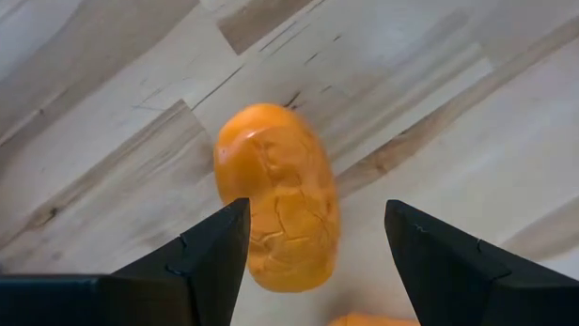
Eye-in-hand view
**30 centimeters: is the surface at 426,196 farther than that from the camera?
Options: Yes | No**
No

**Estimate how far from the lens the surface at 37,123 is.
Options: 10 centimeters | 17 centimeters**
17 centimeters

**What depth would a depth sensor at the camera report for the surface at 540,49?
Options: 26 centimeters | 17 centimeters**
17 centimeters

